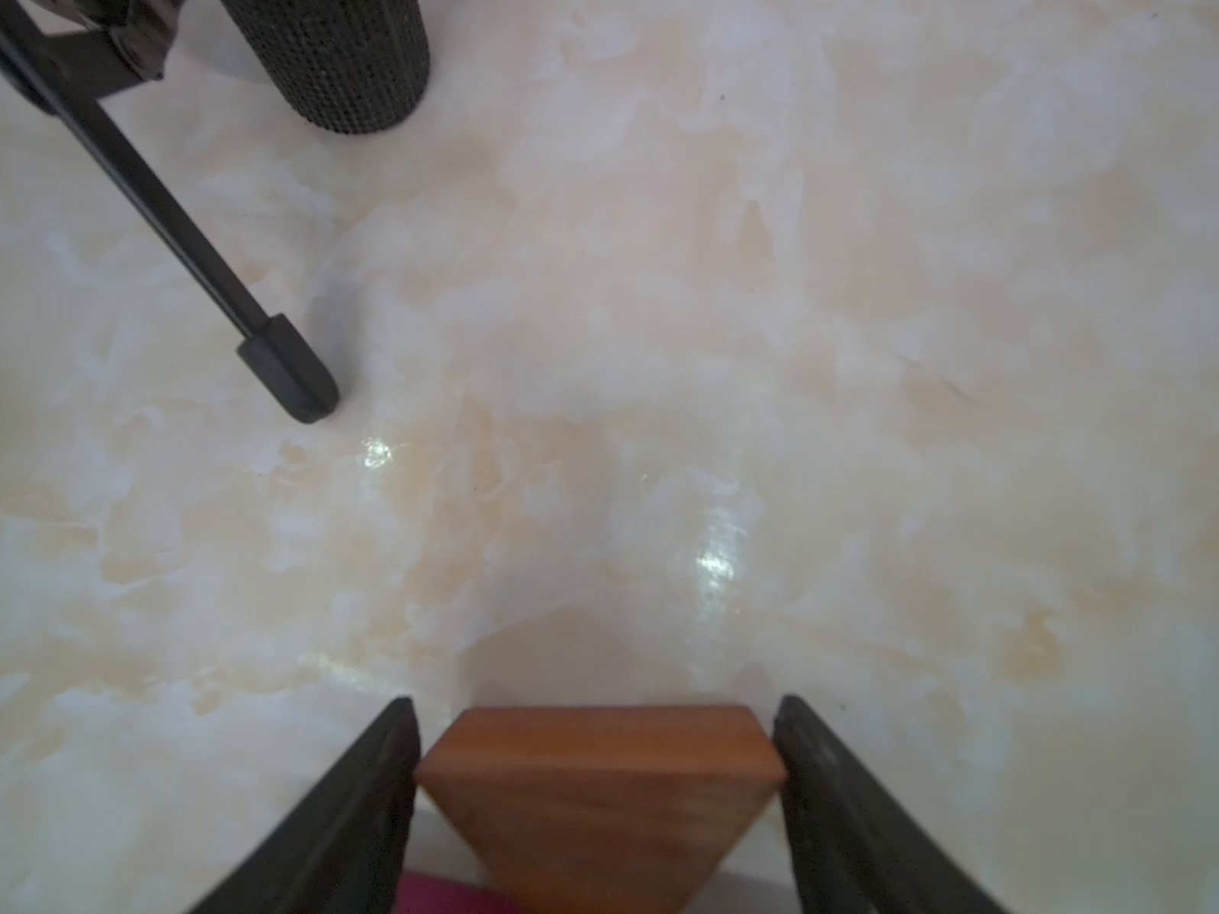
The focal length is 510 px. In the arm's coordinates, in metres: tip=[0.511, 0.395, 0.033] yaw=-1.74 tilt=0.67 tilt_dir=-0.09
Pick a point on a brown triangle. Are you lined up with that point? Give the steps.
Brown triangle: at (602, 787)
Where the gripper would land, going straight down: (598, 734)
Gap right in the picture ≈ 0.001 m
Gap up in the picture ≈ -0.003 m
Picture right, in the arm's axes = (cos(yaw), sin(yaw)) = (cos(-1.74), sin(-1.74)) = (-0.168, -0.986)
Picture up, in the arm's axes = (-sin(yaw), cos(yaw)) = (0.986, -0.168)
Move = gap right × picture right + gap up × picture up = 0.001 × (-0.168, -0.986) + (-0.003) × (0.986, -0.168) = (-0.003, 0.000) m
Target = tip + move = (0.511, 0.395) + (-0.003, 0.000) = (0.508, 0.395) m
Distance to move = √((-0.003)² + 0.000²) = 0.003 m
Lined up (within 0.02 m)? 0.003 < 0.02, so yes
